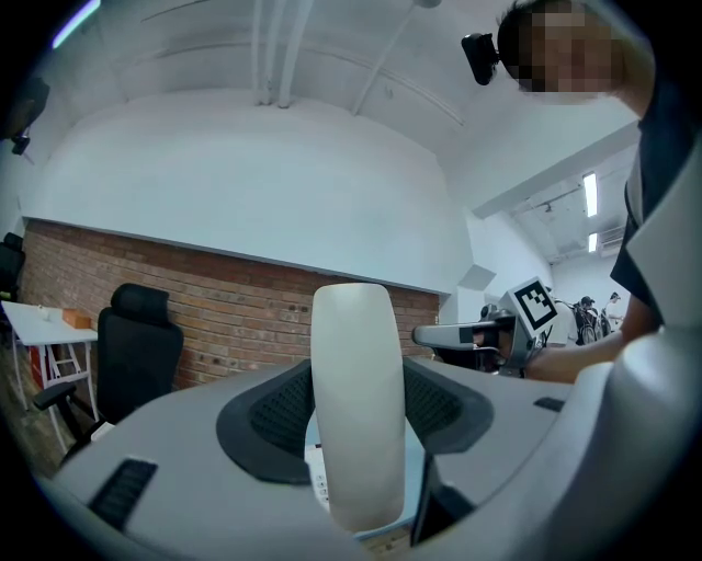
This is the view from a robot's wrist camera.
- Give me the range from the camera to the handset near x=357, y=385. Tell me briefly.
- 0.077 m, roughly.
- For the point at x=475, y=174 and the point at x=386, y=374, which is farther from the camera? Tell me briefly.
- the point at x=475, y=174
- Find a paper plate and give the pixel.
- This photo doesn't show any paper plate.
